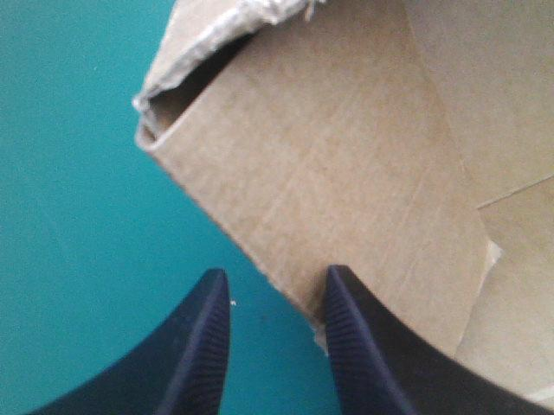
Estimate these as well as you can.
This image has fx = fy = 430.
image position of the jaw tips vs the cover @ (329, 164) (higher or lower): lower
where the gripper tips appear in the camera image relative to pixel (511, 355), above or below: above
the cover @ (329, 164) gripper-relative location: 2 cm right, 3 cm up, 3 cm forward
